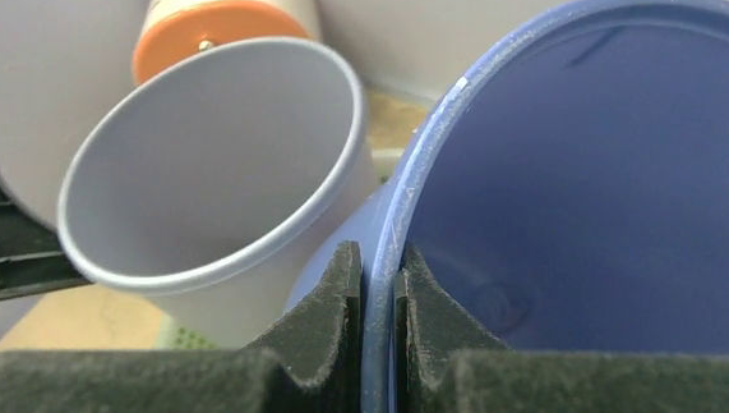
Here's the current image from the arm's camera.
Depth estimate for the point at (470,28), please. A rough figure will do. 25 inches.
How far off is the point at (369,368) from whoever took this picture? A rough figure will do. 4 inches.
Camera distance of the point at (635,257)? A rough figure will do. 9 inches.
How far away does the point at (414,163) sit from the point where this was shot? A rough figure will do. 5 inches.
